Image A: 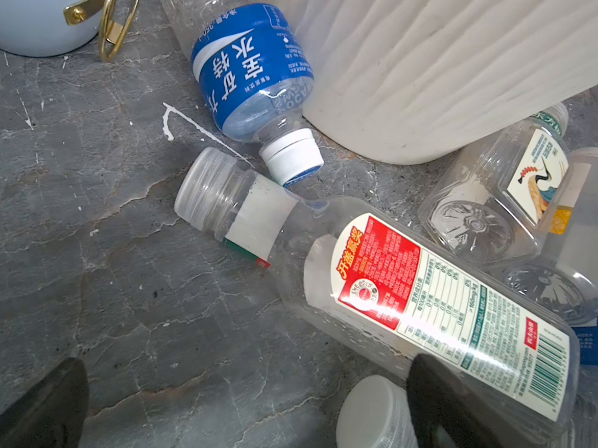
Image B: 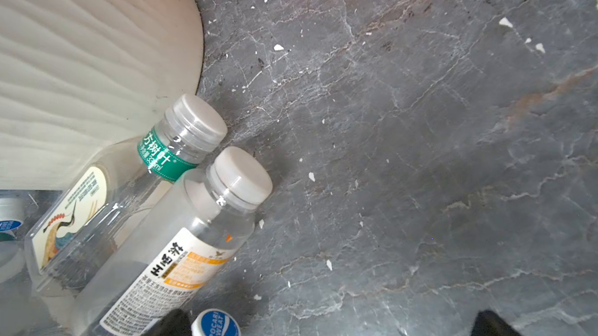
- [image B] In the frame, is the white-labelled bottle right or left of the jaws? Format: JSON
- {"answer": "left"}
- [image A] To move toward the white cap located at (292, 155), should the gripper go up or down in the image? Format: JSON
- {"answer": "up"}
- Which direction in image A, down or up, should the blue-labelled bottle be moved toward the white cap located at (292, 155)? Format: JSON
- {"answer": "down"}
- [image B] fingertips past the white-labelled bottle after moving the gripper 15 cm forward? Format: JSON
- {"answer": true}
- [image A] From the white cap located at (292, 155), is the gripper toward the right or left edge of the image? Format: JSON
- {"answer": "left"}
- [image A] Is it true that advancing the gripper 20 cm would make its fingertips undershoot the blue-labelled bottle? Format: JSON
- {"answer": false}
